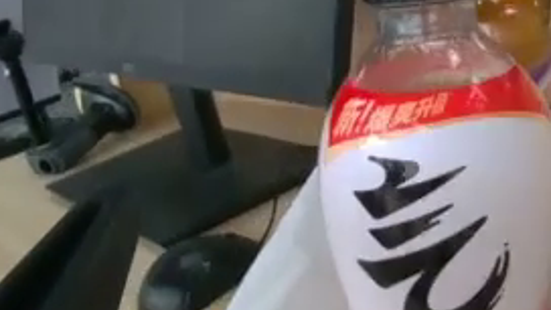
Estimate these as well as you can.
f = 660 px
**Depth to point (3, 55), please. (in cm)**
Roughly 114.1 cm

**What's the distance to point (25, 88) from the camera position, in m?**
Roughly 1.170 m

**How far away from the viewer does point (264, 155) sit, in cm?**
Roughly 60.5 cm

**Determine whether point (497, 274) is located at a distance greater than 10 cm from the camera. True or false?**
True

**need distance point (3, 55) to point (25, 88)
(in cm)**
Roughly 6.0 cm

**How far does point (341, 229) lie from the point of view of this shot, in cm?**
Roughly 16.5 cm

